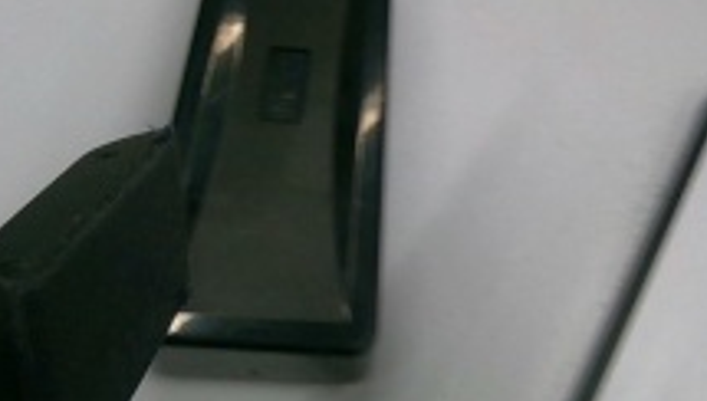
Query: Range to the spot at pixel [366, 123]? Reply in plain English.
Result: Roughly 168 millimeters from the viewpoint.
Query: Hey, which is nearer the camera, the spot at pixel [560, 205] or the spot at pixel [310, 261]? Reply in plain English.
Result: That's the spot at pixel [310, 261].
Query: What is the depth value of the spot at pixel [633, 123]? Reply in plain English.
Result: Its depth is about 203 millimeters.
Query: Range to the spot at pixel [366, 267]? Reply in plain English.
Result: I'd estimate 157 millimeters.
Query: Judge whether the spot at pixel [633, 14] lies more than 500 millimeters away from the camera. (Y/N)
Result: N.
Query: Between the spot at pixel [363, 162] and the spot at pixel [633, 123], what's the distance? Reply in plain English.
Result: roughly 90 millimeters
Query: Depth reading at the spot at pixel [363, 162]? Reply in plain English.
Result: It's roughly 164 millimeters from the lens.
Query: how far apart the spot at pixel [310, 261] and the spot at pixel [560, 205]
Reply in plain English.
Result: My estimate is 75 millimeters.
